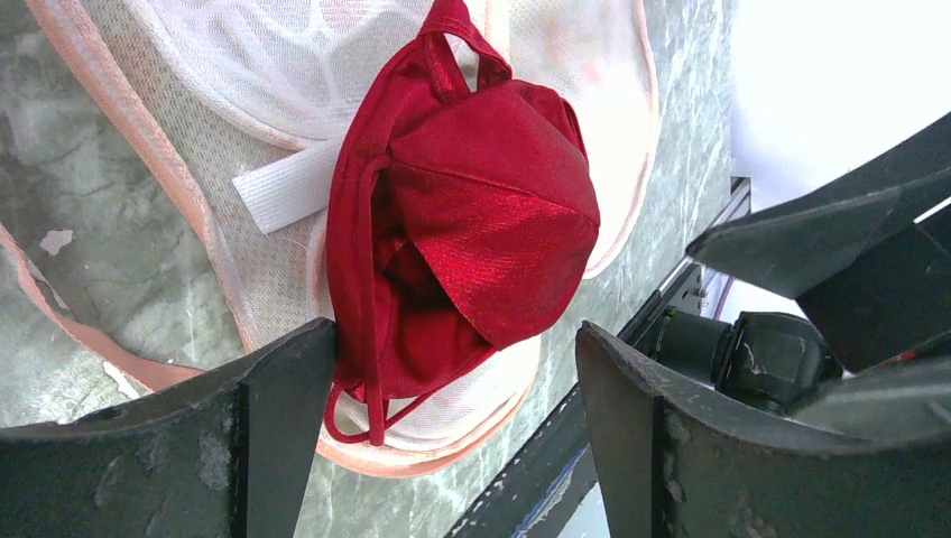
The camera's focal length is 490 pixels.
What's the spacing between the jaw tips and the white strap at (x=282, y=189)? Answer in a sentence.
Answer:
That's about 9.0 centimetres.
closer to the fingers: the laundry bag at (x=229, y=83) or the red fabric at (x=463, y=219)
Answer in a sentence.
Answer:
The answer is the red fabric.
